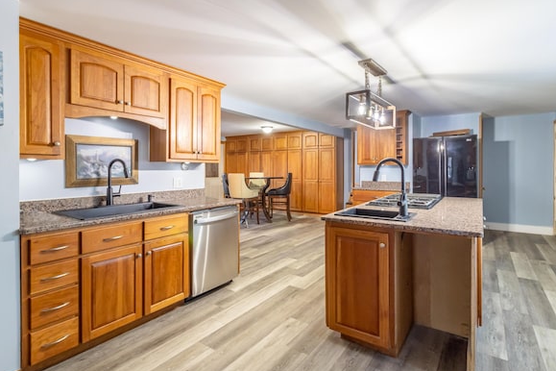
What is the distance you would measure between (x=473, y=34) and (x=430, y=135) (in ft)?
12.9

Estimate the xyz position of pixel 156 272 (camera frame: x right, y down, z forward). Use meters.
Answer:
(-0.99, 0.71, 2.46)

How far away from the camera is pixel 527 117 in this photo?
577cm

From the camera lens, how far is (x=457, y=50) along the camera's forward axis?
2615 mm

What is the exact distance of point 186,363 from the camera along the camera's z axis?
194 cm

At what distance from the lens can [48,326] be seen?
1852 mm

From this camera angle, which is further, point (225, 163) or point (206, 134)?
point (225, 163)

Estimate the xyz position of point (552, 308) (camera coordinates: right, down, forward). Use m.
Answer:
(2.42, 1.08, 2.73)

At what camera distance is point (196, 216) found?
2773 millimetres

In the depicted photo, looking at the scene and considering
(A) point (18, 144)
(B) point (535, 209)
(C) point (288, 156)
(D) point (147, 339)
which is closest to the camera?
(A) point (18, 144)

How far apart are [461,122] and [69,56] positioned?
597cm

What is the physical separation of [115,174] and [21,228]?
1.09 meters

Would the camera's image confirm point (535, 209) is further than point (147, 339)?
Yes

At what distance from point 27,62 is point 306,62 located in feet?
7.00

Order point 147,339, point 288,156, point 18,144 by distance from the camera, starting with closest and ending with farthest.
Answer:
point 18,144, point 147,339, point 288,156

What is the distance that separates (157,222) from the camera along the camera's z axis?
2464 millimetres

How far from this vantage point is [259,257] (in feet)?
14.0

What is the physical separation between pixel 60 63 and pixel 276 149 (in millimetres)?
6557

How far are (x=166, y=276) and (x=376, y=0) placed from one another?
2.50 metres

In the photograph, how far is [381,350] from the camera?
2.07 metres

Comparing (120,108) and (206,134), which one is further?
(206,134)

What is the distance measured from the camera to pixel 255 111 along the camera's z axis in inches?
181

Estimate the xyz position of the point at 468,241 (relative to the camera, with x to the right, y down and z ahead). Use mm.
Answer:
(1328, 394, 2162)
